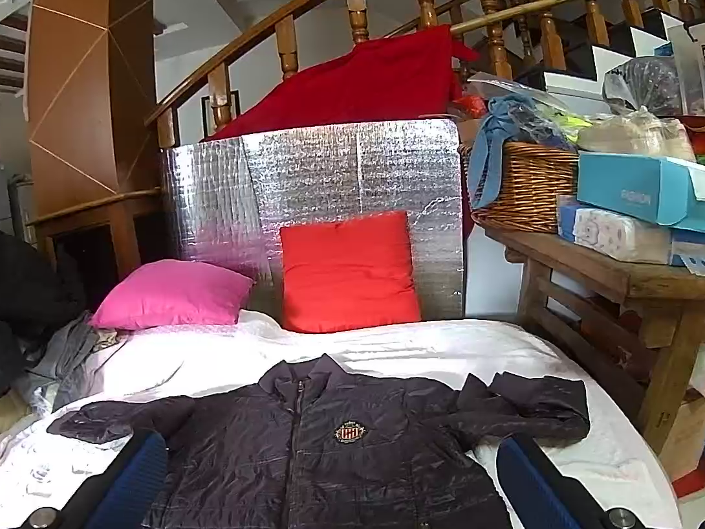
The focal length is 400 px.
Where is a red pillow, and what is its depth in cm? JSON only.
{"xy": [350, 273], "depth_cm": 121.5}
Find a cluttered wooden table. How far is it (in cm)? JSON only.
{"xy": [663, 285], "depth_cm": 49.9}
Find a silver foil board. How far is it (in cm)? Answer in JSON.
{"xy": [321, 177], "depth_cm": 127.8}
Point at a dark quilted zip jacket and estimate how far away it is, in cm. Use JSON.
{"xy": [321, 506], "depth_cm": 47.7}
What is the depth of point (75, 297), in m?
0.97
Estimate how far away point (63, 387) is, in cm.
80.8
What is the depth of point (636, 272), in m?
0.51
